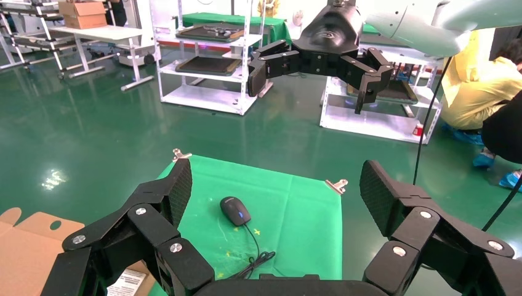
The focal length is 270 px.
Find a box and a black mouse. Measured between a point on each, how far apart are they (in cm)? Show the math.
Box: pixel (84, 15), depth ≈ 280.5 cm
Black mouse: pixel (236, 213), depth ≈ 71.4 cm
Gap in the image plane ≈ 242.0 cm
Depth gap = 280.5 - 71.4 = 209.1 cm
Straight-line distance = √(gap in the image plane² + depth gap²) = √(242.0² + 209.1²) = 319.8 cm
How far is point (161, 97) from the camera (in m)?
2.623
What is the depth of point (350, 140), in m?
2.218
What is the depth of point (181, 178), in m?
0.139
